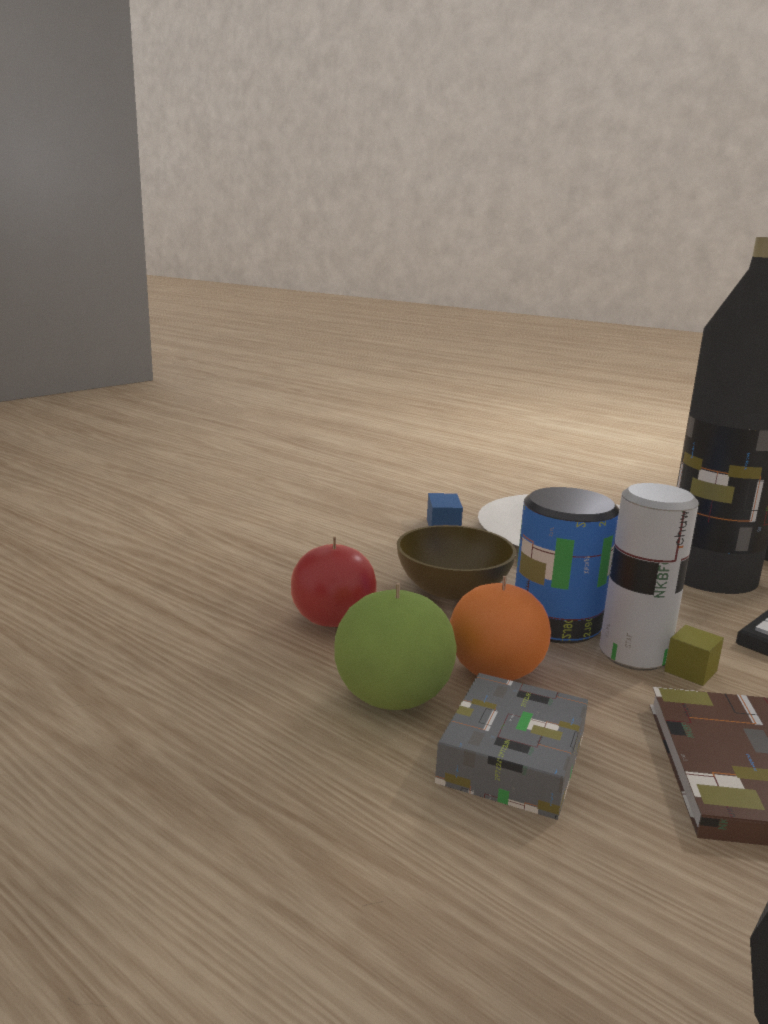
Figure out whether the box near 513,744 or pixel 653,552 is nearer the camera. the box near 513,744
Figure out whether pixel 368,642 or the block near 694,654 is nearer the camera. pixel 368,642
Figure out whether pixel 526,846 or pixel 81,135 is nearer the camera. pixel 526,846
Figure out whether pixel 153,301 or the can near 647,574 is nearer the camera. the can near 647,574
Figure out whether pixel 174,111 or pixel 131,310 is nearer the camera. pixel 131,310
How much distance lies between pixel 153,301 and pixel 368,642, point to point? 2.970m
